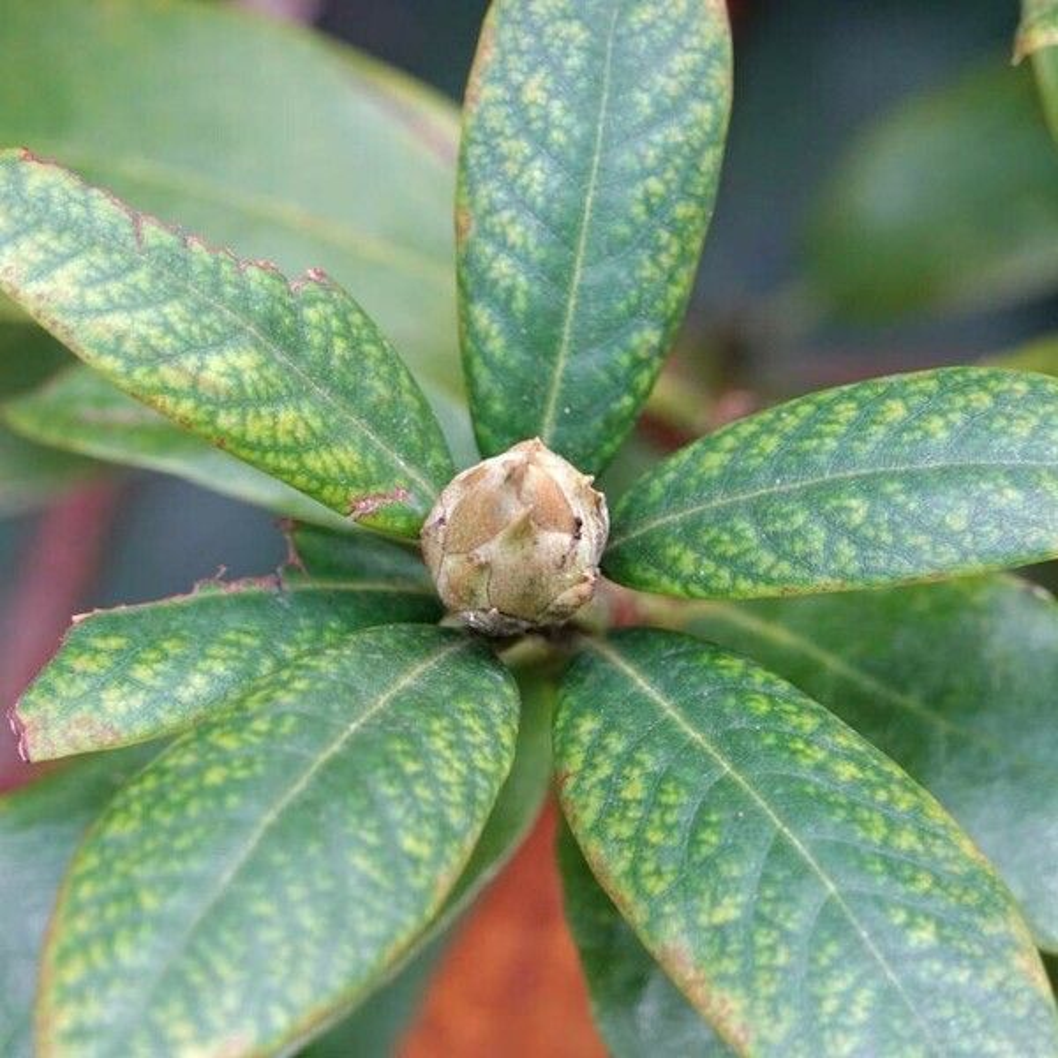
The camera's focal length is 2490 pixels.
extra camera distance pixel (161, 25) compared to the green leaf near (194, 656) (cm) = 13.6
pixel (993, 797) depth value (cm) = 30.3
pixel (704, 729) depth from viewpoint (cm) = 27.3
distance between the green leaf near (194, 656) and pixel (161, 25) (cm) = 16.9
